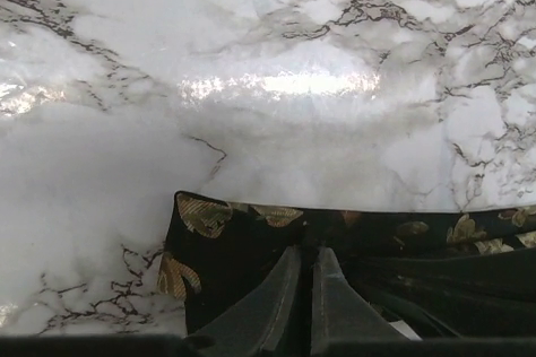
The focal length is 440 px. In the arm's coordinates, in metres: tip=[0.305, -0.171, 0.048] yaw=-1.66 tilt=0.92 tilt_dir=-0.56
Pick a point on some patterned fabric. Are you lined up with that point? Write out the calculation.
Patterned fabric: at (224, 245)
Going straight down, the gripper lands at: (274, 245)
Offset right in the picture: about -0.019 m
Offset up in the picture: about 0.001 m
Picture right, in the arm's axes = (cos(yaw), sin(yaw)) = (cos(-1.66), sin(-1.66)) = (-0.089, -0.996)
Picture up, in the arm's axes = (-sin(yaw), cos(yaw)) = (0.996, -0.089)
Move = offset right * picture right + offset up * picture up = -0.019 * (-0.089, -0.996) + 0.001 * (0.996, -0.089) = (0.003, 0.019) m
Goal = tip + move = (0.305, -0.171) + (0.003, 0.019) = (0.308, -0.152) m
Length of the move = sqrt(0.003^2 + 0.019^2) = 0.019 m
Lined up (within 0.02 m)? 0.019 < 0.02, so yes
